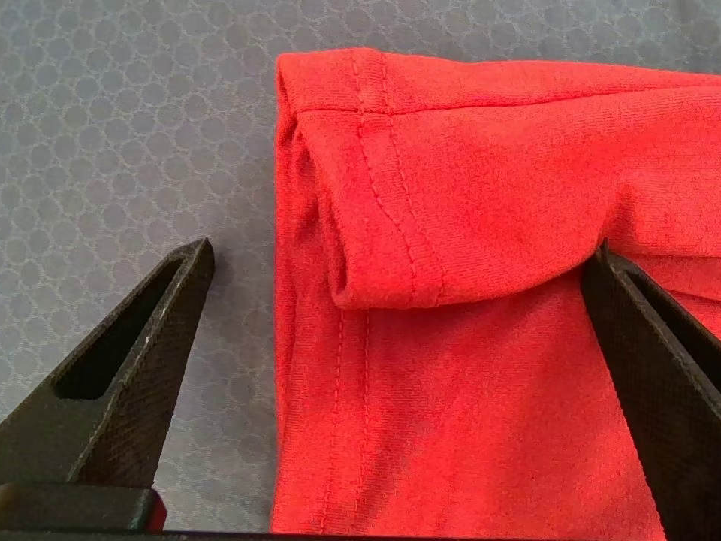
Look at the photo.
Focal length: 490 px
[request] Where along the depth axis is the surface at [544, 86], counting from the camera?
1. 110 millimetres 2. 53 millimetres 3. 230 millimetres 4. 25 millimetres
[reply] 1
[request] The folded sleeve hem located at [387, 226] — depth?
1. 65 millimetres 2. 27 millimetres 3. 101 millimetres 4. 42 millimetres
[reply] 3
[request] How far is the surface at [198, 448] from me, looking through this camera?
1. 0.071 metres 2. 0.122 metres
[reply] 2
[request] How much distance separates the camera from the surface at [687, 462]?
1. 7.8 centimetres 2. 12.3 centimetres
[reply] 1
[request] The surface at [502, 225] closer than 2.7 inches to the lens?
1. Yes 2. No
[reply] 2
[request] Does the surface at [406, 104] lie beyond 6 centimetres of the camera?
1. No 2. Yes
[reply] 2
